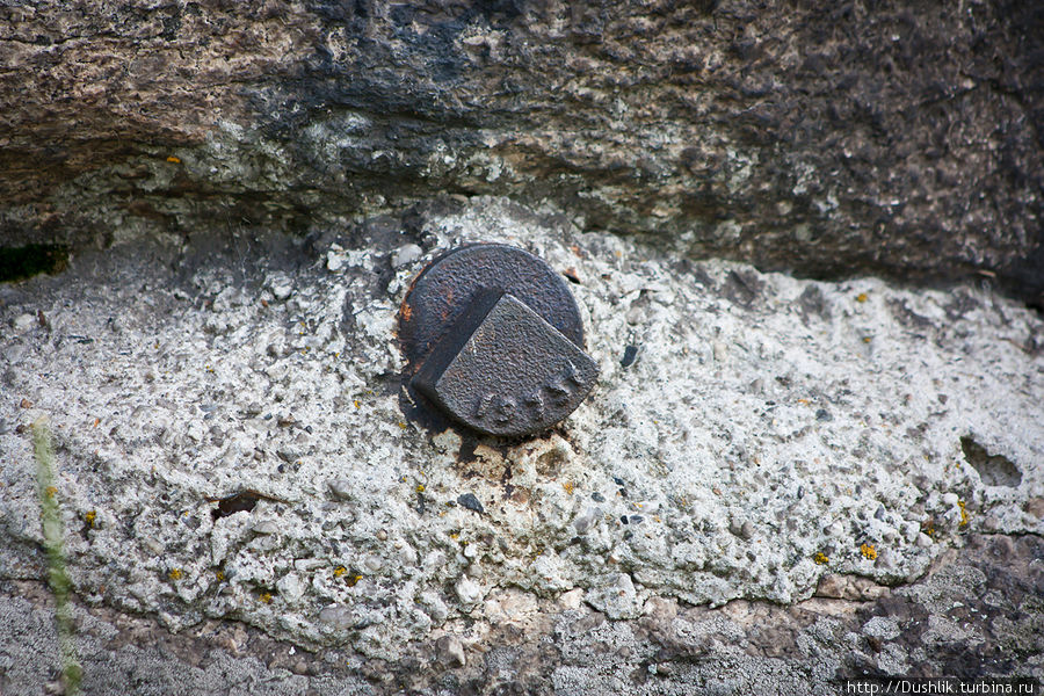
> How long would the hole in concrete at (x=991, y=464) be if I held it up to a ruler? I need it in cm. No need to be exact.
3
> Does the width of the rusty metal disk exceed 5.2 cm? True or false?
true
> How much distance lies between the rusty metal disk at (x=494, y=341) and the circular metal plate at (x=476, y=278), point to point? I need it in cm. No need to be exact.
4
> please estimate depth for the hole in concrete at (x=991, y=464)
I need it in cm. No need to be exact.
43
